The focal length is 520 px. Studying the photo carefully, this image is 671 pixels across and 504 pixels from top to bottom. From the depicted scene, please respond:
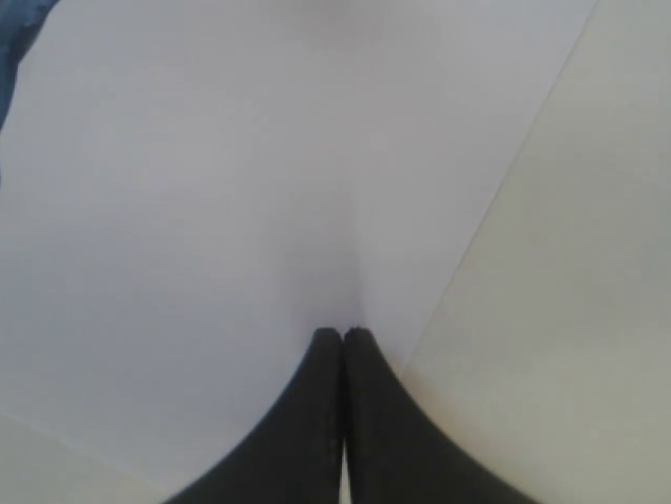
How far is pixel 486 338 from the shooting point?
0.425ft

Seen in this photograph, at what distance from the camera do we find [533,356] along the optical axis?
13.0 cm

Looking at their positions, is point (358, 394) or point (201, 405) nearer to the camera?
point (358, 394)

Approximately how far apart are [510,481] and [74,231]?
122 millimetres

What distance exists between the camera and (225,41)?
0.125 m

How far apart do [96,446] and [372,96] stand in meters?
0.108

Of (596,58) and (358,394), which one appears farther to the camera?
(596,58)

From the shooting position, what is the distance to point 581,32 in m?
0.127

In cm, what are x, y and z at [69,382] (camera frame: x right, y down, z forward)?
(-6.4, 3.1, 12.9)

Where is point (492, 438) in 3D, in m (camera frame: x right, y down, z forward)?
(0.038, 0.046, 0.131)

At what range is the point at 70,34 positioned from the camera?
4.91 inches

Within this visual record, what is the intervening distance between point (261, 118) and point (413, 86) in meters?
0.038

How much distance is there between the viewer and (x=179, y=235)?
12.7 cm

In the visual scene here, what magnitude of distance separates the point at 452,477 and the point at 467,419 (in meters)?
0.068

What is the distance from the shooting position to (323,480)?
6.5 centimetres

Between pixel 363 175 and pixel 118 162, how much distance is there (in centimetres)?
5.9

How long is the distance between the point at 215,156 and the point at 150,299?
0.125ft

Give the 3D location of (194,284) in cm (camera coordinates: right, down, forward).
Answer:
(-3.4, 0.8, 12.7)

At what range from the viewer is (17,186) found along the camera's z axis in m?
0.126

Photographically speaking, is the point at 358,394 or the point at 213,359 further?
the point at 213,359

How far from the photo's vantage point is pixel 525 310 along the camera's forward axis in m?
0.129
